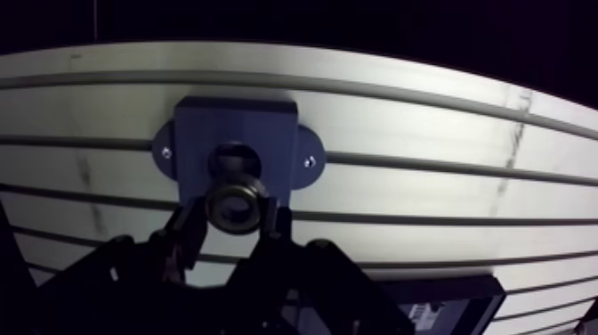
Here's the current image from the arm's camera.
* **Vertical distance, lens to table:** 21.6 centimeters
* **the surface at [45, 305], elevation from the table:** 15.8 centimeters
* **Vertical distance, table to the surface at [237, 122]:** 2.3 centimeters
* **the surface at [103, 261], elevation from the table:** 13.0 centimeters
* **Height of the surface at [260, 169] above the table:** 2.7 centimeters
